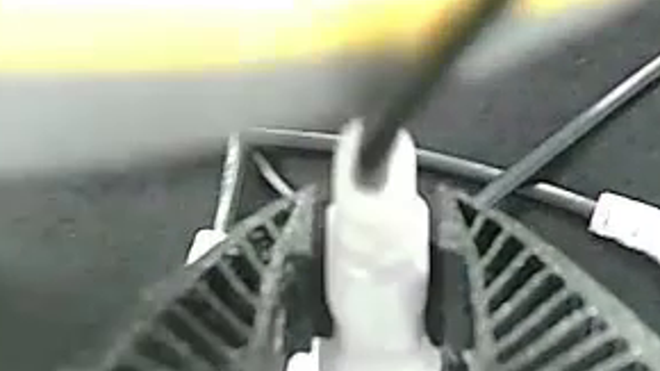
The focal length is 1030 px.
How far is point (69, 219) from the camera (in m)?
0.251
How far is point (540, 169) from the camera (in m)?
0.259
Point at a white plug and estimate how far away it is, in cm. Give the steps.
Pixel: (378, 356)
Endpoints: (326, 262), (429, 262)
Apparent size = 429 - 326 = 103 px
Physical size: about 1.2 cm
Distance = focal length * physical size / apparent size = 1030 * 1.2 / 103 = 12.0 cm
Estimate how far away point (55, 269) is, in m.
0.247
